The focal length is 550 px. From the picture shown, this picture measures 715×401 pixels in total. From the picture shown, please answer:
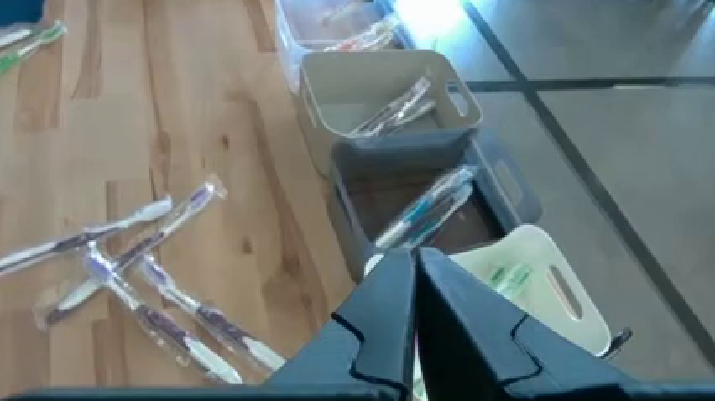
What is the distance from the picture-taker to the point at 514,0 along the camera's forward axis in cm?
278.1

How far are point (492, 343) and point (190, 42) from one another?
0.735 metres

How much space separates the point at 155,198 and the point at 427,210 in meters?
0.287

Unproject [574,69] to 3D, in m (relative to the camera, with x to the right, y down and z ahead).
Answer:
(1.007, -0.606, 2.474)

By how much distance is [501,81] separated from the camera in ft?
7.507

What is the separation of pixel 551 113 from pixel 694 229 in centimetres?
68.6

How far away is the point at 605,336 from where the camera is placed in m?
0.477

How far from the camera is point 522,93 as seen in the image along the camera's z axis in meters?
2.265

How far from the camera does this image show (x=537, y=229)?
21.33 inches

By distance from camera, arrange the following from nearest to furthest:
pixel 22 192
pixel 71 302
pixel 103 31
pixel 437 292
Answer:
pixel 437 292 < pixel 71 302 < pixel 22 192 < pixel 103 31

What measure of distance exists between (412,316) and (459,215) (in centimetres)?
55.4

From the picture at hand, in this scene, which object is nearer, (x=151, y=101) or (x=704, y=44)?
(x=151, y=101)

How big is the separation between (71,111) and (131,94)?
0.068 m

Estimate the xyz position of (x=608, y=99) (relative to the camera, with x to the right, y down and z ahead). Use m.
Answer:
(1.113, -0.447, 2.368)

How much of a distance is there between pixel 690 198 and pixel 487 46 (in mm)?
1060

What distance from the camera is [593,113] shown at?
2.279 m

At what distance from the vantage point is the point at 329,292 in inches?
21.01

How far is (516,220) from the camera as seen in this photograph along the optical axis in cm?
58.6

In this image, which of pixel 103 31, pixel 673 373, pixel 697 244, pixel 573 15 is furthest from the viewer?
pixel 573 15

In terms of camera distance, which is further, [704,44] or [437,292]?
[704,44]

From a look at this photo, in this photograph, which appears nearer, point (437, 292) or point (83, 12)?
point (437, 292)

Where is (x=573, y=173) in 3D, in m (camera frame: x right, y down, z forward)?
(0.803, -0.101, 2.004)

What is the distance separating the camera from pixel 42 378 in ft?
1.425
